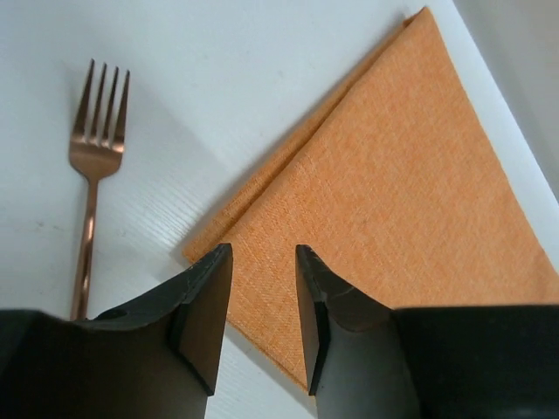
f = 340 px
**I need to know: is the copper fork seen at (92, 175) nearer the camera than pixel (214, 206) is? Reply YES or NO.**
YES

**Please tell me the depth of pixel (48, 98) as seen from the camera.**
approx. 17.7cm

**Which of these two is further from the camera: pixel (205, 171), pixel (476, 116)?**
pixel (476, 116)

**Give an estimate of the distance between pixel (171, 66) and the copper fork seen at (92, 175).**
approx. 8.5cm

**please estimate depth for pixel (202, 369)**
approx. 9.6cm

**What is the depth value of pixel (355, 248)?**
approx. 28.1cm

